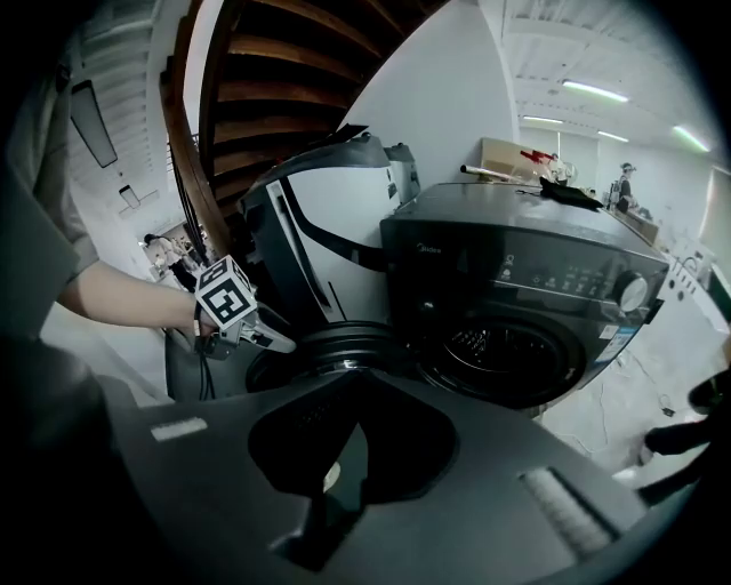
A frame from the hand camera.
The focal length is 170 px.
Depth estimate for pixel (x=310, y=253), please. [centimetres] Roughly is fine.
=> Close to 63 cm.
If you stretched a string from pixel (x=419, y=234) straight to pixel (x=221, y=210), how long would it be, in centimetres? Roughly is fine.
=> Around 181 cm.
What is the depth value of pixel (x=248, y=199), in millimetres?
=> Approximately 591 mm.
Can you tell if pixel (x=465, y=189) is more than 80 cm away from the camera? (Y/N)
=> N
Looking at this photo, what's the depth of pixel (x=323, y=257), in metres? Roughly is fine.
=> 0.62 m or so.
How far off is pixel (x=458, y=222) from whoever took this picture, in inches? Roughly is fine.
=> Depth: 9 in.
